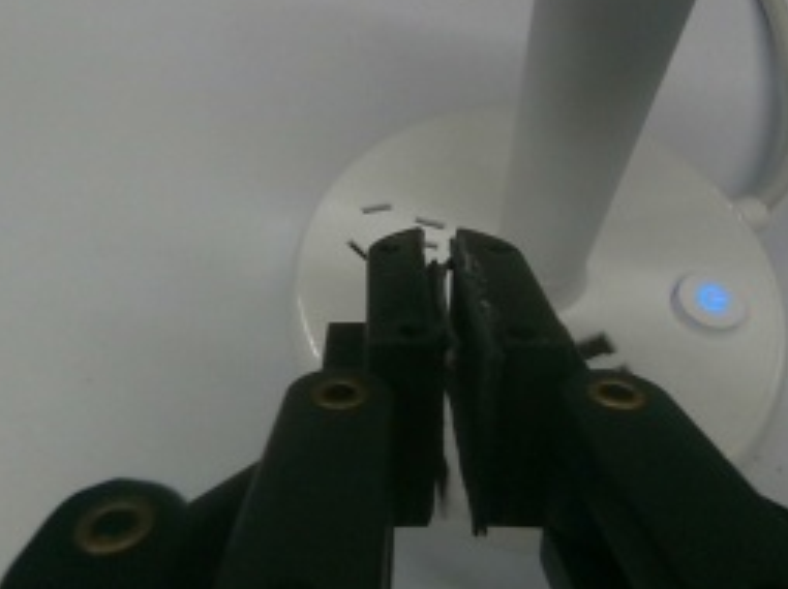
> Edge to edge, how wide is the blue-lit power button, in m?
Around 0.017 m across.
